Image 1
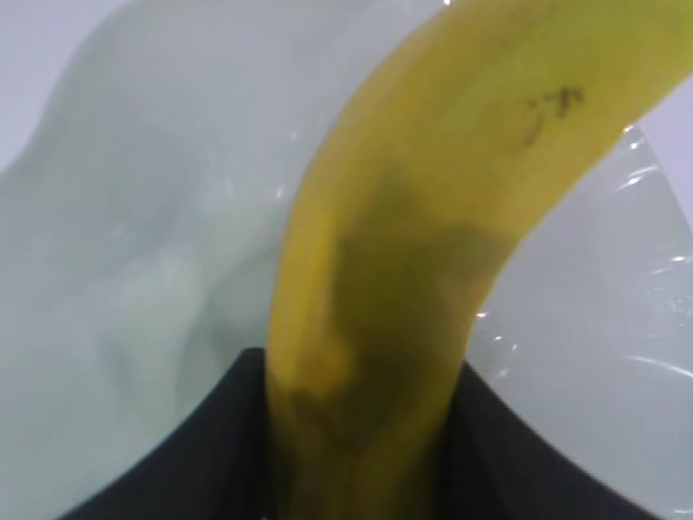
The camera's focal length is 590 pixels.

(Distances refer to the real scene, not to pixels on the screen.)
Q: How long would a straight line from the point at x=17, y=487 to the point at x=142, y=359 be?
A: around 4.2 cm
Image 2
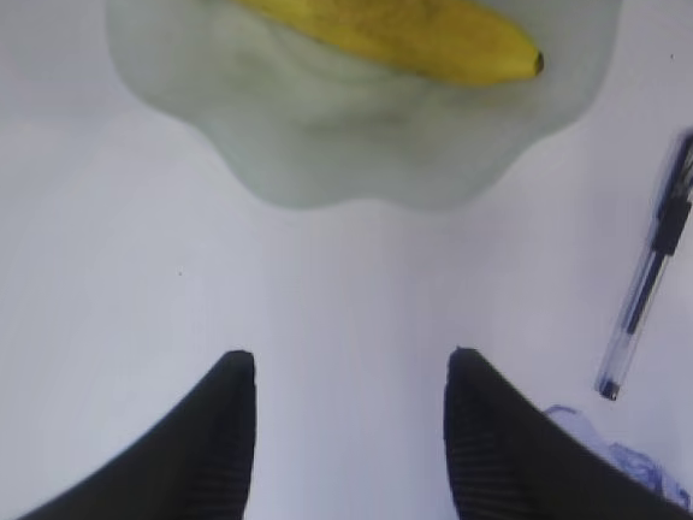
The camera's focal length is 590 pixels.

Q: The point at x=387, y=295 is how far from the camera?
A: around 30.2 cm
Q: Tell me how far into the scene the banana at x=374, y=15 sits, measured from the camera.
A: around 25.0 cm
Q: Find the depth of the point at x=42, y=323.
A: around 28.7 cm
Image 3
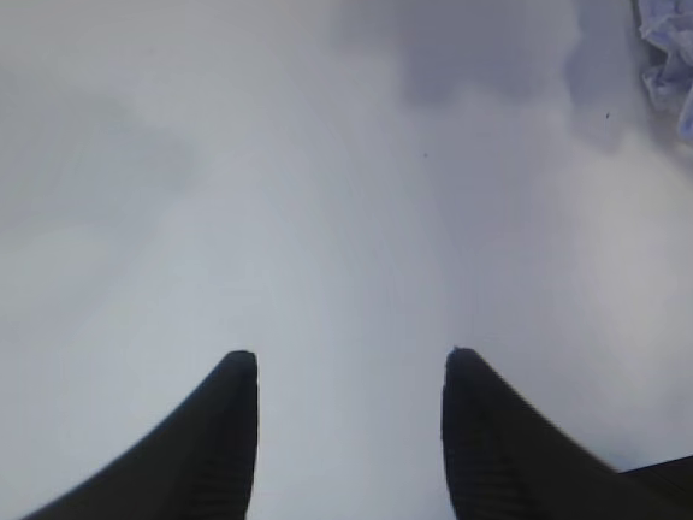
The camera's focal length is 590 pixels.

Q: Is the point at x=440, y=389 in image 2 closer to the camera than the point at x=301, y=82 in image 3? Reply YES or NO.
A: NO
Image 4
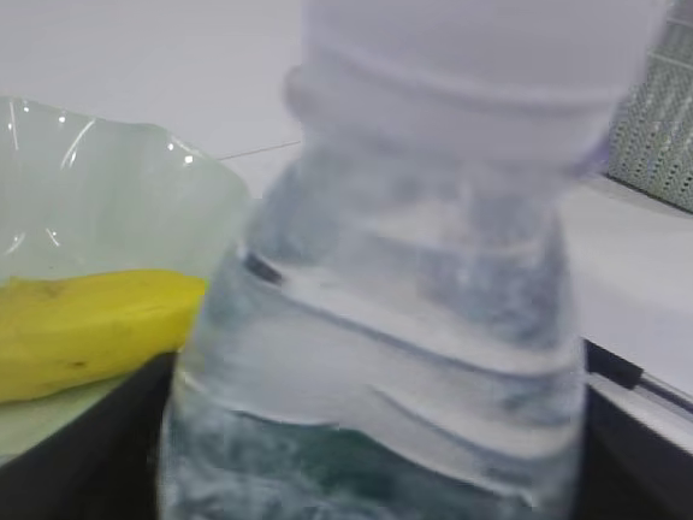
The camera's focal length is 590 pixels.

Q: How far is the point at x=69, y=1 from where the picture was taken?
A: around 58.7 cm
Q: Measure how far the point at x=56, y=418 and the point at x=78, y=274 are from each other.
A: around 7.8 cm
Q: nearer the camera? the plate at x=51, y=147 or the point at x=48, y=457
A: the point at x=48, y=457
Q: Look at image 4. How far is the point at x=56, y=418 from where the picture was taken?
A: around 20.3 cm
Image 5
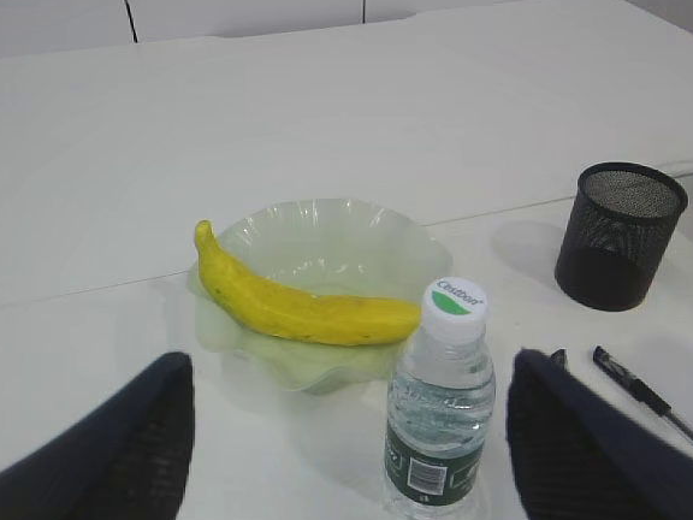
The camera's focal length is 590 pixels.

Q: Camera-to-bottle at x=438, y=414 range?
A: around 31.6 cm
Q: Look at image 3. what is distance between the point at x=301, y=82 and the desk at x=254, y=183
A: around 5.1 cm
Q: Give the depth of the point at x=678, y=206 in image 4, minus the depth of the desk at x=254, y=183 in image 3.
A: 14.5 cm
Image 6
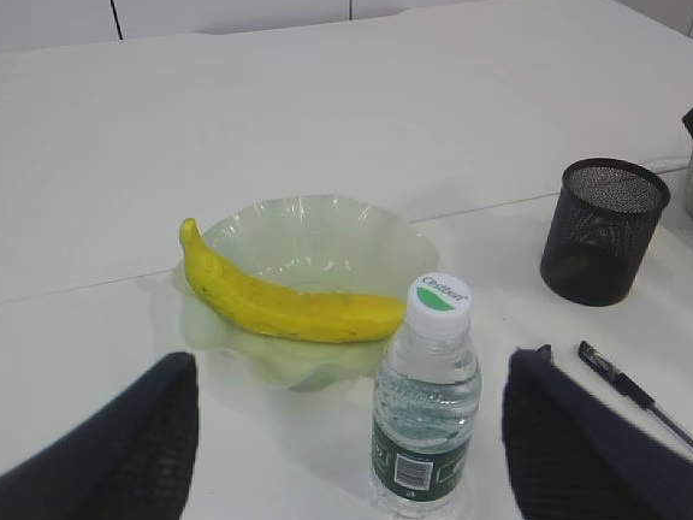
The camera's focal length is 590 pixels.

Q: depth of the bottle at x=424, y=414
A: around 32.1 cm
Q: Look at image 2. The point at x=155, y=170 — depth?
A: around 28.1 cm
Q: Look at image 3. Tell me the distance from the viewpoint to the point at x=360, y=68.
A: around 26.7 cm
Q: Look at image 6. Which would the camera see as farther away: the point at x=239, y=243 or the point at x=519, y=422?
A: the point at x=239, y=243
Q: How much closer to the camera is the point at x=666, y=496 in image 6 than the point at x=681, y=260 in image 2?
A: 24.4 cm
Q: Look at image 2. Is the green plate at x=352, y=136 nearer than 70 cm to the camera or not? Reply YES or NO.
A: YES
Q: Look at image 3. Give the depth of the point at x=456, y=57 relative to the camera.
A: around 26.7 cm
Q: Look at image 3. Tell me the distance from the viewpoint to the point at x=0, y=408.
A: around 29.3 cm
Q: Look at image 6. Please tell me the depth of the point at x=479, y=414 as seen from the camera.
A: around 45.1 cm
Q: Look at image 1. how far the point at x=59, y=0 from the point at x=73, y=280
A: around 7.3 cm
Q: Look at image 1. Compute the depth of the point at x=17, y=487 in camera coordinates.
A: around 15.1 cm
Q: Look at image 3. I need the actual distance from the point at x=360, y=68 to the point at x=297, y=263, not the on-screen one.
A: around 9.5 cm
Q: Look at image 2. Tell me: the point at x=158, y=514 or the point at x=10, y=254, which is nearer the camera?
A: the point at x=158, y=514
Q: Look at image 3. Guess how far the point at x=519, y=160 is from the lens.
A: around 27.6 cm
